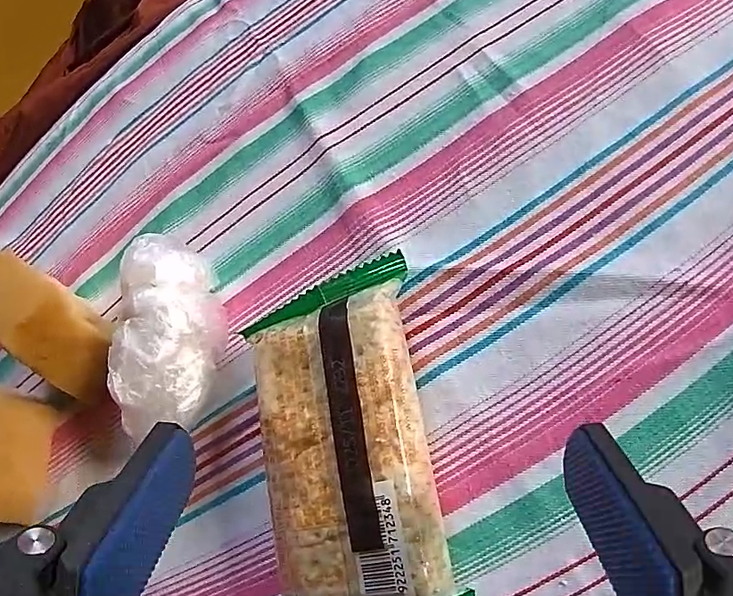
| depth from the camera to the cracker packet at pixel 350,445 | 15.0 centimeters |
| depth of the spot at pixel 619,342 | 14.8 centimeters |
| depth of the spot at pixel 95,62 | 32.7 centimeters |
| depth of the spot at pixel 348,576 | 13.9 centimeters |
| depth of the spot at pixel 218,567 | 17.6 centimeters |
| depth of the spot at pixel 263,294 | 20.7 centimeters |
